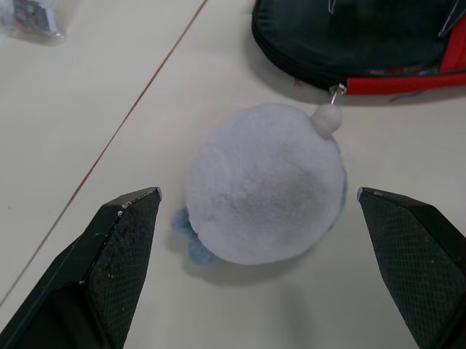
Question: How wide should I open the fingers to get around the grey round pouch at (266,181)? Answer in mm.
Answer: 76

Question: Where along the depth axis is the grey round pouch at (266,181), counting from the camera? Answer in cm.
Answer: 12.5

